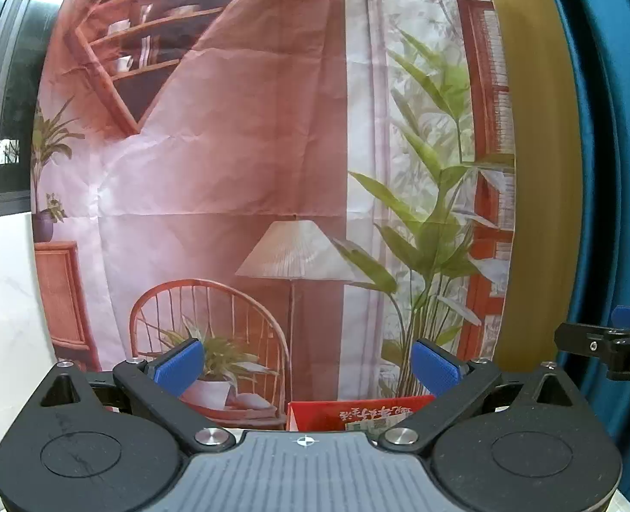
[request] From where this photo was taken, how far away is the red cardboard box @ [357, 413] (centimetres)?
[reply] about 52.6 cm
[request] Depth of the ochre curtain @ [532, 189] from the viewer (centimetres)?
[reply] about 63.2 cm
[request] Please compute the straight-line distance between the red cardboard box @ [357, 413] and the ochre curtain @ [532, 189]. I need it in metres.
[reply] about 0.638 m
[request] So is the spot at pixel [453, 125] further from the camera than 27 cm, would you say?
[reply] yes
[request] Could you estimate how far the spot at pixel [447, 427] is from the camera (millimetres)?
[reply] about 62 mm
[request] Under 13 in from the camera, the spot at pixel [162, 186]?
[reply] no
